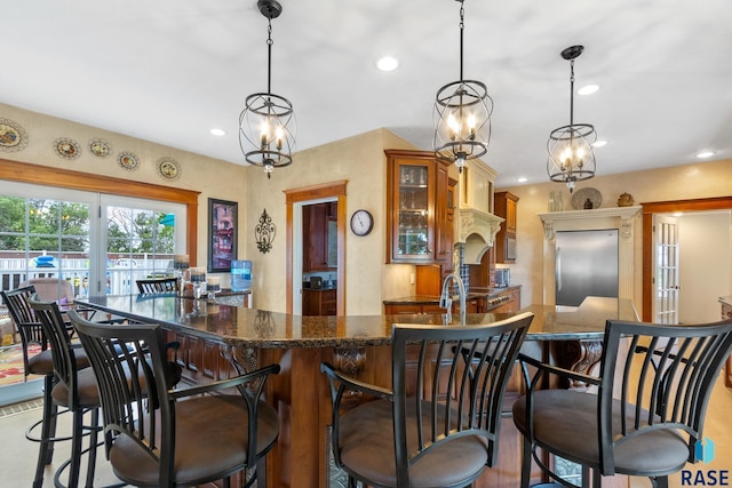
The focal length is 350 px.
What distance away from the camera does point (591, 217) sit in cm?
591

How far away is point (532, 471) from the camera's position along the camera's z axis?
5.69ft

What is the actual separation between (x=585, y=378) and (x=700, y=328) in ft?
1.20

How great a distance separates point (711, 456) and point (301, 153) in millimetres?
4669

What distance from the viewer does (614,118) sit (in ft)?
11.6

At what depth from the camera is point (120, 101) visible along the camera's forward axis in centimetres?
321

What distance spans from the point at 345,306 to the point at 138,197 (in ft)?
9.16

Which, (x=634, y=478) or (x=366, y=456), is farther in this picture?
(x=634, y=478)

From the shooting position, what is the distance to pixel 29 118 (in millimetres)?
3426

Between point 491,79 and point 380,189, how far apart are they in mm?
1494

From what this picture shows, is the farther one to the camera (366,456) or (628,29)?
(628,29)

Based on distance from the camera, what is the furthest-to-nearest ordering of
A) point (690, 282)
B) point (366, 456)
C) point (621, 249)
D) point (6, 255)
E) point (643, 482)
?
1. point (690, 282)
2. point (621, 249)
3. point (6, 255)
4. point (643, 482)
5. point (366, 456)

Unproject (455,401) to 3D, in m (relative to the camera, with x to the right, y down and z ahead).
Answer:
(0.41, 0.72, 1.60)

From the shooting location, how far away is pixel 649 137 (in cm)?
410

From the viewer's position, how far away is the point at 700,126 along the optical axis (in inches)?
147

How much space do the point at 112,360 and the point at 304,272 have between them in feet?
14.8

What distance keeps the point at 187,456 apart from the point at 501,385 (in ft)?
3.37

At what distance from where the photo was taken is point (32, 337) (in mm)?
2385

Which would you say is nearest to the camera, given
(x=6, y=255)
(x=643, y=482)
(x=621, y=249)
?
(x=643, y=482)

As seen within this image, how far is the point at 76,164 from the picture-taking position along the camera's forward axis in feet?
12.2

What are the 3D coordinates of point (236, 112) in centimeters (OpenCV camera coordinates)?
(-127, -129, 345)

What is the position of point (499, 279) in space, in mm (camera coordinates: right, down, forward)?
(2453, 653, 6496)

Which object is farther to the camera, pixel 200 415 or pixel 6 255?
pixel 6 255
